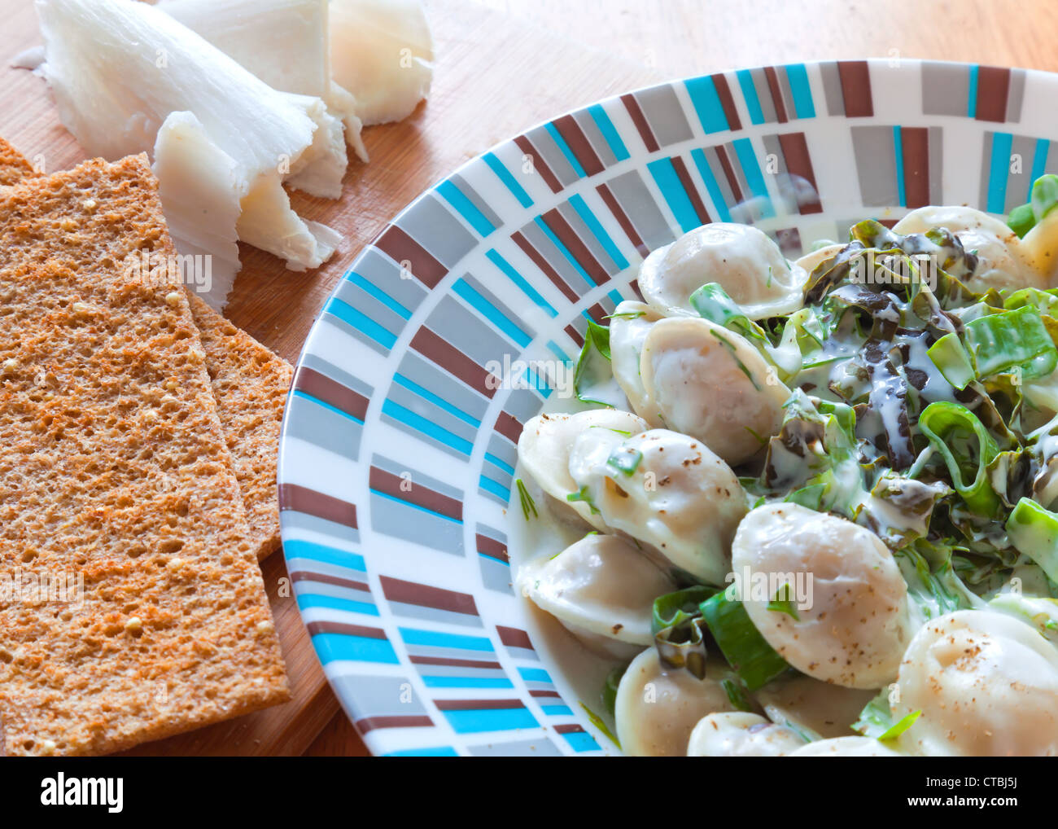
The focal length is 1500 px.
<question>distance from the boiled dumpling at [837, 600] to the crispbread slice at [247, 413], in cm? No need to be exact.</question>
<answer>13 centimeters</answer>
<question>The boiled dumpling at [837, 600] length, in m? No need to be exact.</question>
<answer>0.03 meters</answer>
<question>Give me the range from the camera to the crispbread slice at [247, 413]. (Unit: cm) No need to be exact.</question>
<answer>31 centimeters</answer>
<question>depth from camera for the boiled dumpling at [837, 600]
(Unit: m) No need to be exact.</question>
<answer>0.24 meters</answer>
